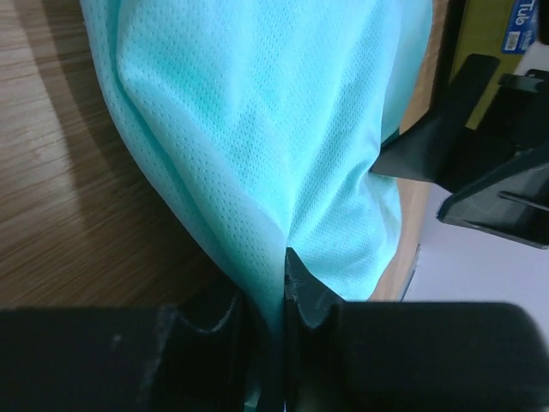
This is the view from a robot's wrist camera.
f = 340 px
The spot at (387,293) appears at a camera distance of 57 cm.
Of the pair the spot at (135,13) and the spot at (352,26), the one farther out is the spot at (352,26).
In the real scene, the spot at (497,293) and the spot at (15,145) are separated by 97 cm, point to point.
The picture puts the spot at (15,145) at a depth of 7 cm.
Looking at the spot at (497,293) and the spot at (45,254), what sits nearer the lens is the spot at (45,254).
